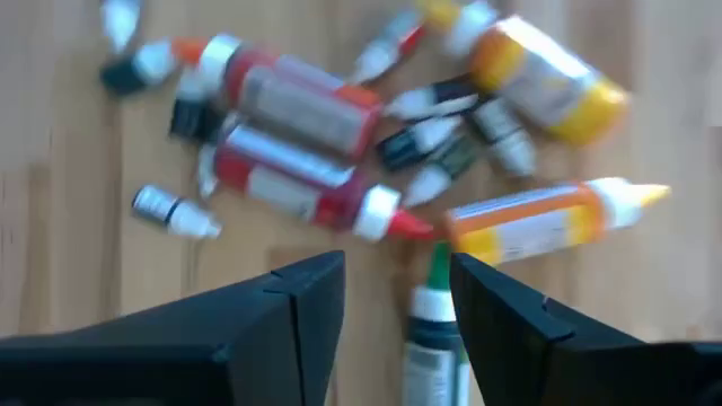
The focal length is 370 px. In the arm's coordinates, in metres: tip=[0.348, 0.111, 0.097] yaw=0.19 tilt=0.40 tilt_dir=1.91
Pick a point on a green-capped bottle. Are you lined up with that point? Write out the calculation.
Green-capped bottle: at (433, 321)
Going straight down, the gripper lands at: (398, 241)
Error right in the picture ≈ 0.017 m
Error up in the picture ≈ -0.039 m
Picture right, in the arm's axes = (cos(yaw), sin(yaw)) = (cos(0.19), sin(0.19)) = (0.982, 0.189)
Picture up, in the arm's axes = (-sin(yaw), cos(yaw)) = (-0.189, 0.982)
Move = error right × picture right + error up × picture up = 0.017 × (0.982, 0.189) + (-0.039) × (-0.189, 0.982) = (0.024, -0.035) m
New position = tip + move = (0.348, 0.111) + (0.024, -0.035) = (0.372, 0.076) m
Length of the move = √(0.024² + (-0.035)²) = 0.042 m
Lined up (within 0.02 m)? 0.042 ≥ 0.02, so no
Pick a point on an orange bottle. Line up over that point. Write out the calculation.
Orange bottle: at (530, 223)
Going straight down, the gripper lands at: (398, 241)
Error right in the picture ≈ 0.066 m
Error up in the picture ≈ 0.012 m
Picture right, in the arm's axes = (cos(yaw), sin(yaw)) = (cos(0.19), sin(0.19)) = (0.982, 0.189)
Picture up, in the arm's axes = (-sin(yaw), cos(yaw)) = (-0.189, 0.982)
Move = error right × picture right + error up × picture up = 0.066 × (0.982, 0.189) + 0.012 × (-0.189, 0.982) = (0.063, 0.024) m
New position = tip + move = (0.348, 0.111) + (0.063, 0.024) = (0.411, 0.135) m
Length of the move = √(0.063² + 0.024²) = 0.067 m
Already lined up (within 0.02 m)? 0.067 ≥ 0.02, so no
